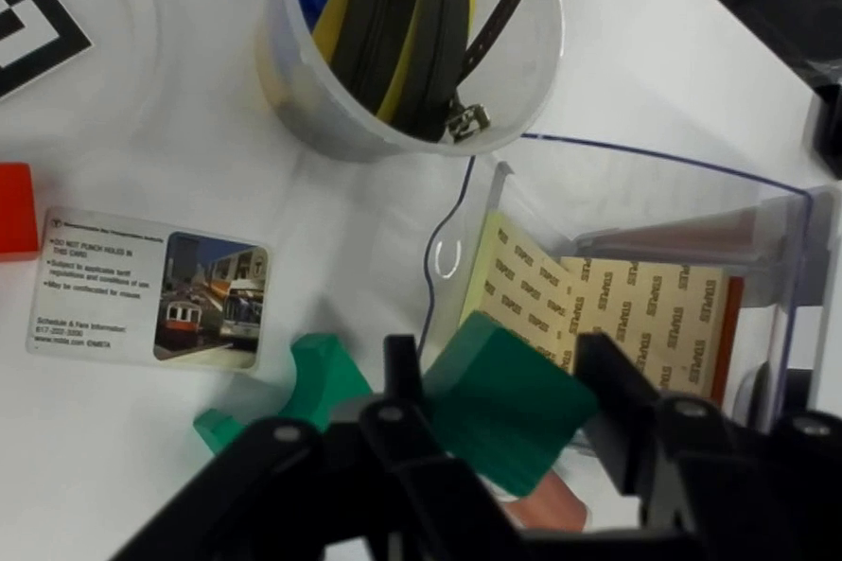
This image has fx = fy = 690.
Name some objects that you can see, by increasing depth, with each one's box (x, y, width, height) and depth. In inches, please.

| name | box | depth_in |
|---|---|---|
| orange packaged item | [502, 470, 86, 63] | 12.7 |
| clear plastic bin | [423, 135, 389, 294] | 14.7 |

